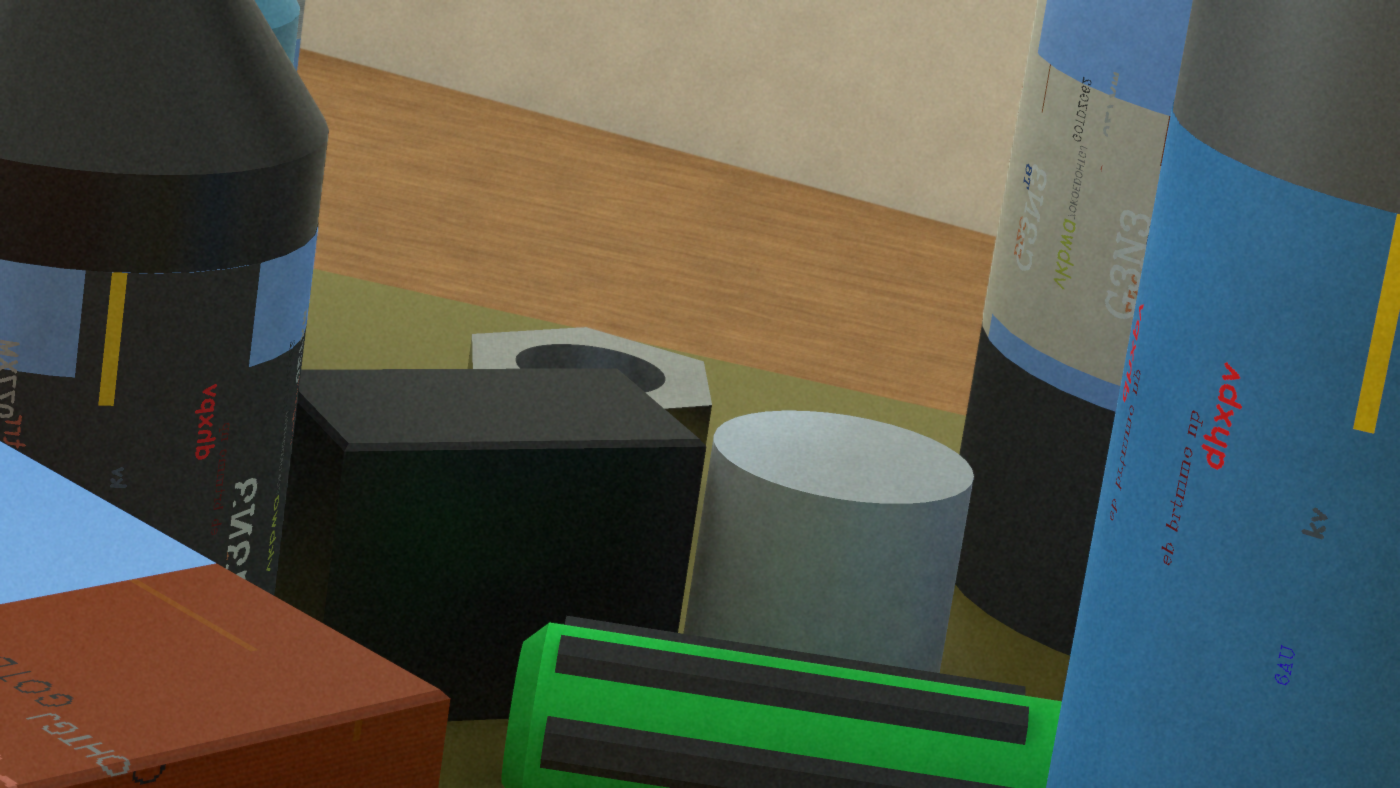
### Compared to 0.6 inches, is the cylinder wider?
Yes

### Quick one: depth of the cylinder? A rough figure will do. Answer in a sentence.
The cylinder is at a depth of 22 inches.

